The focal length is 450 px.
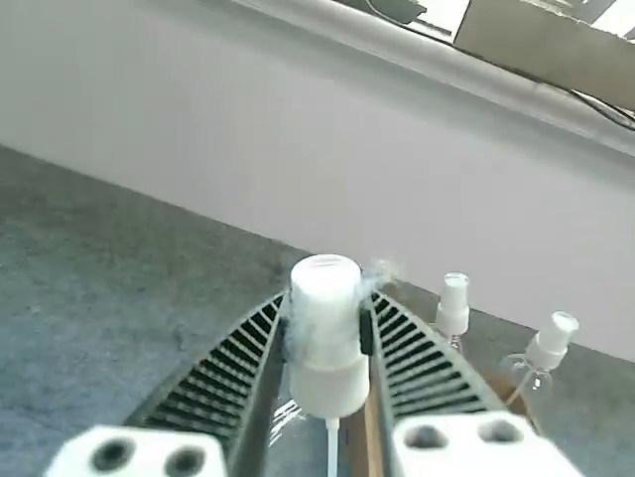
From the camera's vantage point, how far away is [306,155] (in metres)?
0.494

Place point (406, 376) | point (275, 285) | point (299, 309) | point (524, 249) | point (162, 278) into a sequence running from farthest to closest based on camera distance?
point (524, 249)
point (275, 285)
point (162, 278)
point (299, 309)
point (406, 376)

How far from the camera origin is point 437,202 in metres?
0.504

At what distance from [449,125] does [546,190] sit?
129 millimetres

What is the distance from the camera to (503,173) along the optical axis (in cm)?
48.1

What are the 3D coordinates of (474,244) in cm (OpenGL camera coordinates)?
(18.5, -0.7, -52.5)

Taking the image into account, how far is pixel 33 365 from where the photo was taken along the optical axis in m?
0.313

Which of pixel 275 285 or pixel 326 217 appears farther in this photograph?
pixel 326 217

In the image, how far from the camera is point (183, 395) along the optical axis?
0.091m

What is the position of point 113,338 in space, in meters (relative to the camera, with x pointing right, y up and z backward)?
(-0.159, -0.078, -0.353)

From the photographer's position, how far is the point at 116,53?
462 mm

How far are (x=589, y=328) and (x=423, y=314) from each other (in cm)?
22.7

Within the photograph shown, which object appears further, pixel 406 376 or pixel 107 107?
pixel 107 107

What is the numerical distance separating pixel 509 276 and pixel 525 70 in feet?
0.808

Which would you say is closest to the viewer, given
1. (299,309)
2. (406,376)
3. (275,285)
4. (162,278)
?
(406,376)

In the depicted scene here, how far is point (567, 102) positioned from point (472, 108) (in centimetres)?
8.4

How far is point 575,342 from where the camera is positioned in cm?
57.4

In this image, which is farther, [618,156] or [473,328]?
[473,328]

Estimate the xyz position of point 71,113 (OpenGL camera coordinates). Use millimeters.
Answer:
(-270, 137, -496)

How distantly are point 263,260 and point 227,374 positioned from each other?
406mm

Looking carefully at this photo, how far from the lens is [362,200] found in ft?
1.681

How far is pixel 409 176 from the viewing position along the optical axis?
1.620ft
